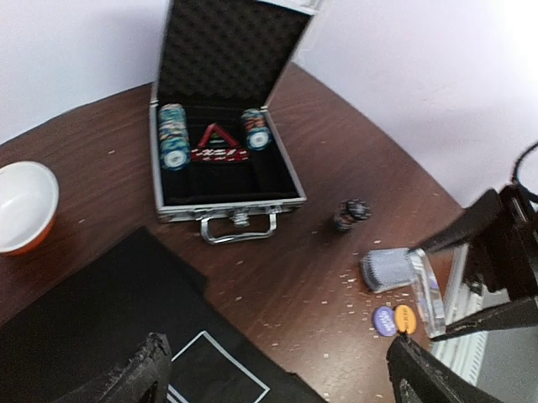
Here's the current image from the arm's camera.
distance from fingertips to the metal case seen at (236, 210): 276 mm
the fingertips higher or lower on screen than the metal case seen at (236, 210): lower
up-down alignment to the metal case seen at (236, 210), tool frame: down by 65 mm
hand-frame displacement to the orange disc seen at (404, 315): right by 195 mm, then down by 228 mm, then forward by 227 mm
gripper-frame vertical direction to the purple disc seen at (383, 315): down
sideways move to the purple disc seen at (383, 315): right by 153 mm
